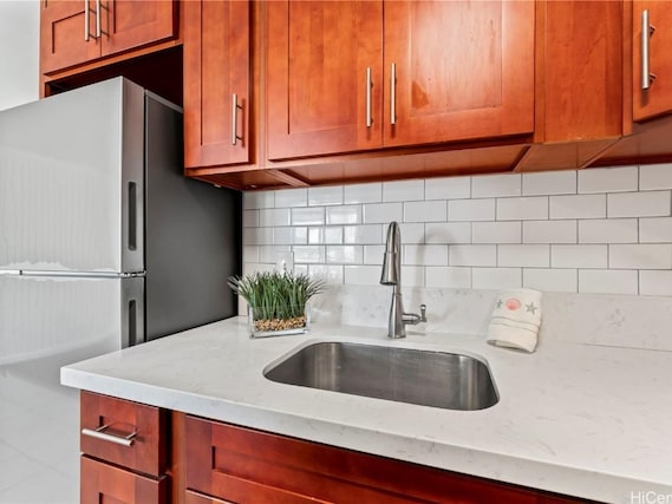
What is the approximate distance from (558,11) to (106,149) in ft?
4.22

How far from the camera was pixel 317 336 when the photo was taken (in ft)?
3.73

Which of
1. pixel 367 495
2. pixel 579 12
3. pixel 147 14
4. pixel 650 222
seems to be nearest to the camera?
pixel 367 495

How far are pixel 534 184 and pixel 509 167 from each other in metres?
0.10

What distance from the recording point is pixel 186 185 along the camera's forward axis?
1247 millimetres

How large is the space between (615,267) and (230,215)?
4.63 feet

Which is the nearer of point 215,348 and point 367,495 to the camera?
point 367,495

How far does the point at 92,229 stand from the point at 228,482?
34.5 inches

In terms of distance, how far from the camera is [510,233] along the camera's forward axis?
108 centimetres

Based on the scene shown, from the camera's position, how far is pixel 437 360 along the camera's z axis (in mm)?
1009

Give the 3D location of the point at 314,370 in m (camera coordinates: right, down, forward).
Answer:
(-0.07, 0.39, 1.11)

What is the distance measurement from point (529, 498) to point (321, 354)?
74cm

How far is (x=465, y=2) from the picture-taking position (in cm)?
81

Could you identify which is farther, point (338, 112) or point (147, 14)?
point (147, 14)

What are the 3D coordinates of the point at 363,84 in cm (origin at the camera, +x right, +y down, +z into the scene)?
(8, -46, 92)

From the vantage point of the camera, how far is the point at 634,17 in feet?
2.19

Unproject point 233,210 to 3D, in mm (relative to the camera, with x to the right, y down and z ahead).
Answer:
(-451, -182, 1493)

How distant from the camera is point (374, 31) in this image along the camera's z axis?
2.96 ft

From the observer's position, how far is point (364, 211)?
4.21ft

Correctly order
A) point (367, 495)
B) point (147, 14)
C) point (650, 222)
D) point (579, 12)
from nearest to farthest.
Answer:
point (367, 495) → point (579, 12) → point (650, 222) → point (147, 14)

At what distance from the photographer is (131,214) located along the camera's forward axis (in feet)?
3.52

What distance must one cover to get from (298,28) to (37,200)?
42.2 inches

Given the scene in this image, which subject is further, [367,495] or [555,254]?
[555,254]
